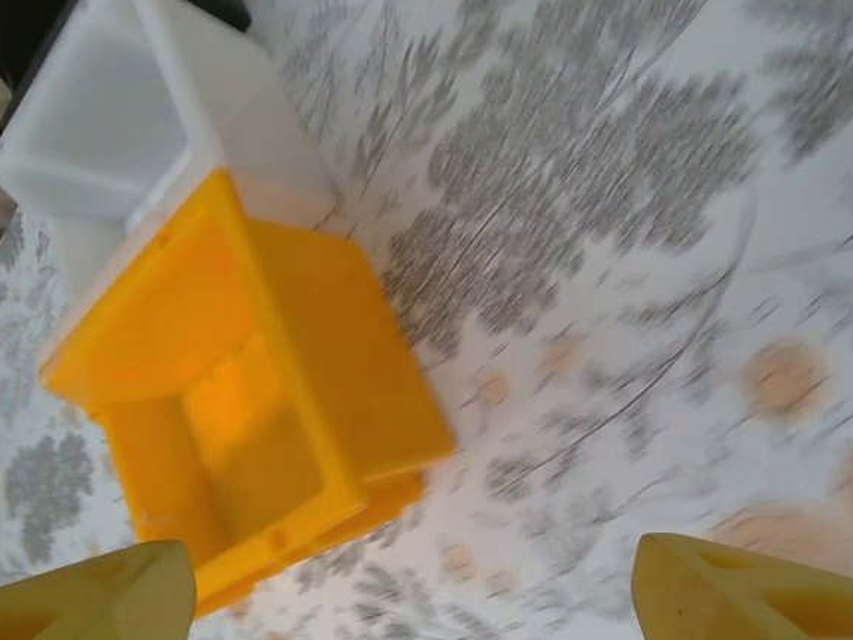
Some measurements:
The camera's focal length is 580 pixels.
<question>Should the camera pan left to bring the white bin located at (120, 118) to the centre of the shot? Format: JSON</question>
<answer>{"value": "yes"}</answer>
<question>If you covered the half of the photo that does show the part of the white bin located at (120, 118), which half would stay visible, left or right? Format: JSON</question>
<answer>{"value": "right"}</answer>
